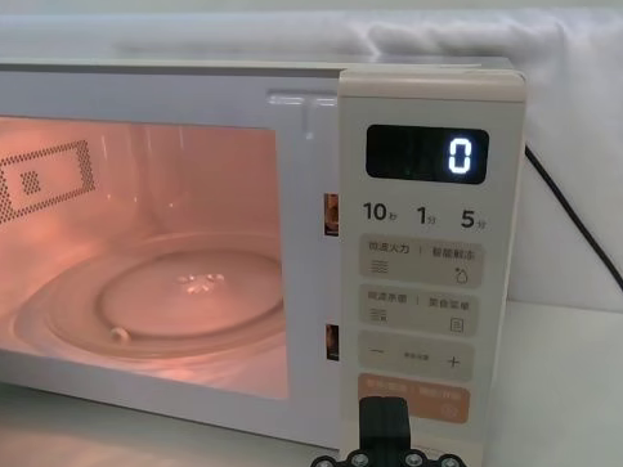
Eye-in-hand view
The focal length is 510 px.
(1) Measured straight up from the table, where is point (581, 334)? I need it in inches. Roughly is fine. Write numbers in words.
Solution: Zero inches
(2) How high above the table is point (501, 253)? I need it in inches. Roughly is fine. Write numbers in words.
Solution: Seven inches
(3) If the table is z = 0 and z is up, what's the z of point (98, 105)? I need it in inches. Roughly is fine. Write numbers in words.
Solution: Nine inches
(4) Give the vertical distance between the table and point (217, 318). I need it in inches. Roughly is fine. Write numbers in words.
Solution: Two inches
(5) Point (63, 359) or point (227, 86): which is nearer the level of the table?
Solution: Point (63, 359)
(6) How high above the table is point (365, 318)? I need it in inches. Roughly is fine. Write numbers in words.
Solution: Five inches
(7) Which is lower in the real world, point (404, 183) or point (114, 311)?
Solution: Point (114, 311)
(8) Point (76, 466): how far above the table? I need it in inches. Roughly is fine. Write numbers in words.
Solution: Zero inches
